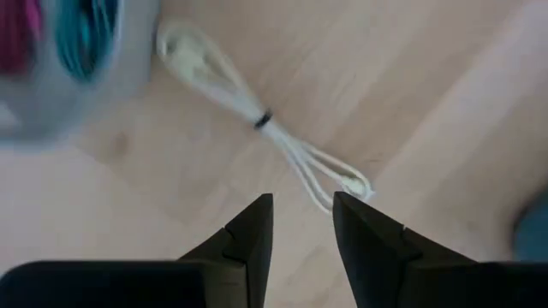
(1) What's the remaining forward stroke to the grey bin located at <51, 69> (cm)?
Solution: 7.5 centimeters from the fingertips.
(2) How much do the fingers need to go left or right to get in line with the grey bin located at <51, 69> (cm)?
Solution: 14.5 centimeters to the left to line up with the grey bin located at <51, 69>.
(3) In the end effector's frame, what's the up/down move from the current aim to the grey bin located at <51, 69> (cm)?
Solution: That's 4.7 centimeters up, gripper frame.
